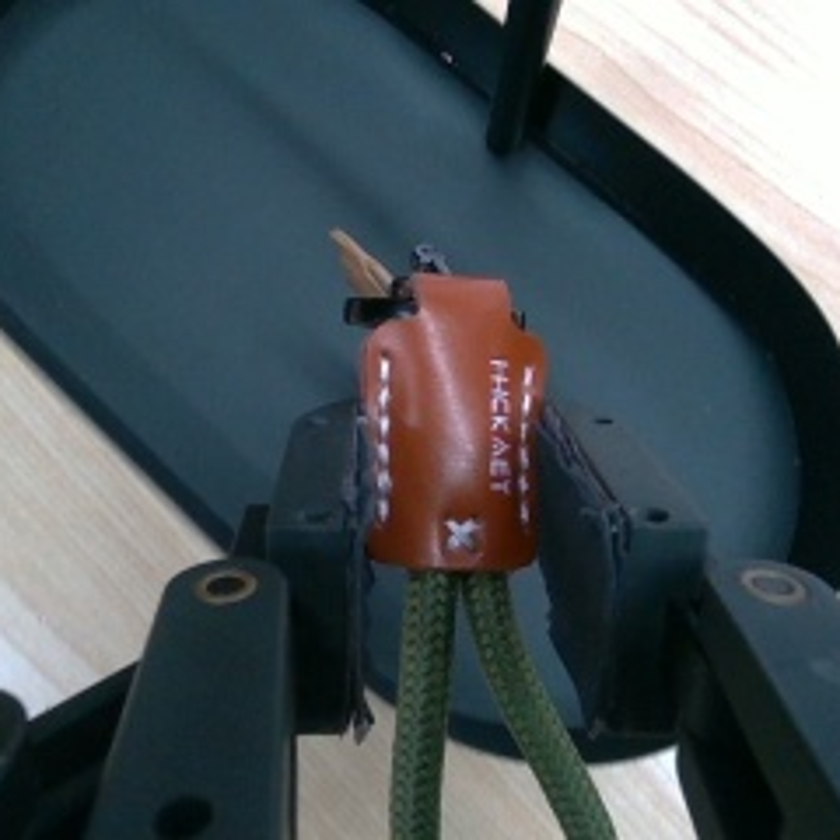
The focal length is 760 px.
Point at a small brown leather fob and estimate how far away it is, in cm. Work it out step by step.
Location: (453, 358)
Endpoints: (453, 278), (453, 568)
Size in pixels = 568 - 278 = 290 px
Actual size ≈ 3.7 cm
Distance = focal length · actual size / size in pixels = 760 · 3.7 / 290 = 9.7 cm
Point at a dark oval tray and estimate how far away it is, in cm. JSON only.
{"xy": [145, 145], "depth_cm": 23.6}
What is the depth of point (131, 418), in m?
0.222
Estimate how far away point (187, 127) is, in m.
0.237
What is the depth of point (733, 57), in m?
0.238
